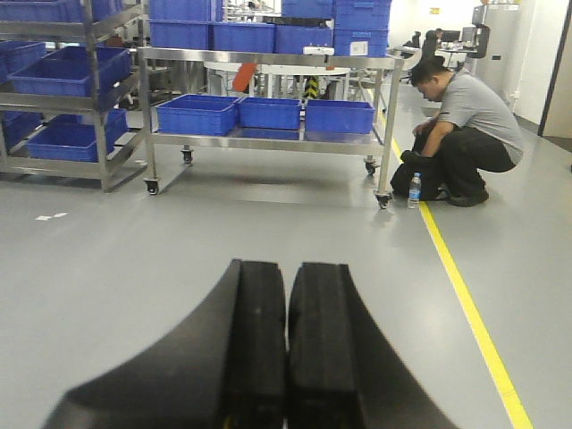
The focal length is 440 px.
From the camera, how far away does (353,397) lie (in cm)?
6.9

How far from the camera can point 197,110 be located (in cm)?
253.8

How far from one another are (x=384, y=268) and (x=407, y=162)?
974mm

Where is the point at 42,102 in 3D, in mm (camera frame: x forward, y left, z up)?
(2470, 1304, 516)

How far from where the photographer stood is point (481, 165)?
2.627m

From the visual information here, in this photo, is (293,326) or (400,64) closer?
(293,326)

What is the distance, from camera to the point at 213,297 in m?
0.094

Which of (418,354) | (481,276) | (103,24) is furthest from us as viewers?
(103,24)

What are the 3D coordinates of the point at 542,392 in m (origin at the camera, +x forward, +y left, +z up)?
(1.310, -0.775, -0.580)

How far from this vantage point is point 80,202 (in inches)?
99.64

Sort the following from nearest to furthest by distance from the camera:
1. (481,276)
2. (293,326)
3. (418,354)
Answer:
1. (293,326)
2. (418,354)
3. (481,276)

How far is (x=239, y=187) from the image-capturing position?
280.0 centimetres

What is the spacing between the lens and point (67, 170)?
2.650 m

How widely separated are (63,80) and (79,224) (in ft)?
2.657

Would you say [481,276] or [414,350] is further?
[481,276]

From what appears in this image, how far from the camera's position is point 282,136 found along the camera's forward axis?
2639 millimetres

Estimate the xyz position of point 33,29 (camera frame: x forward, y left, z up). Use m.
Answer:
(2.333, 1.279, 0.872)

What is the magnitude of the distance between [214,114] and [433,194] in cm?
138.4

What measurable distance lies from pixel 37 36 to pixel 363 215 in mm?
2015

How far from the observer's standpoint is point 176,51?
2.366 metres

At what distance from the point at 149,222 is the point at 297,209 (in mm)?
805

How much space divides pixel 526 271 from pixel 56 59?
279.2cm

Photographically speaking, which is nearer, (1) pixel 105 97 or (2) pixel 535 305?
(2) pixel 535 305
